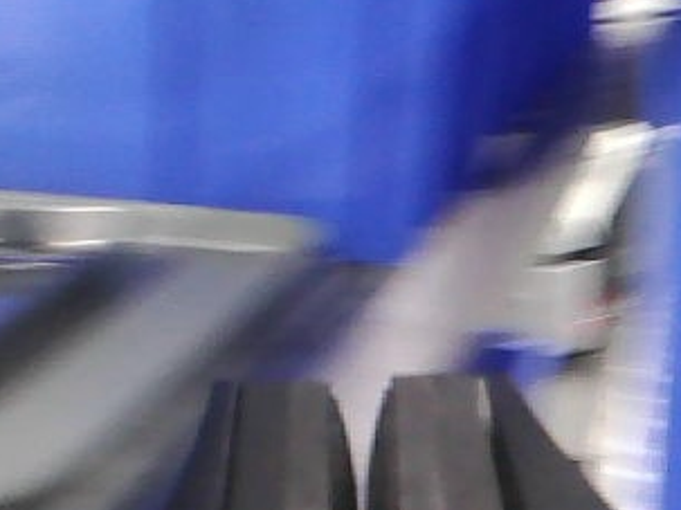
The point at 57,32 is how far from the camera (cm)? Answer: 49.9
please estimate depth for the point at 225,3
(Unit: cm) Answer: 47.4
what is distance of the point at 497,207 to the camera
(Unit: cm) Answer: 53.6
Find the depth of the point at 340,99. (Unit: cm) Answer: 47.5
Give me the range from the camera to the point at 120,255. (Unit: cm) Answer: 45.0
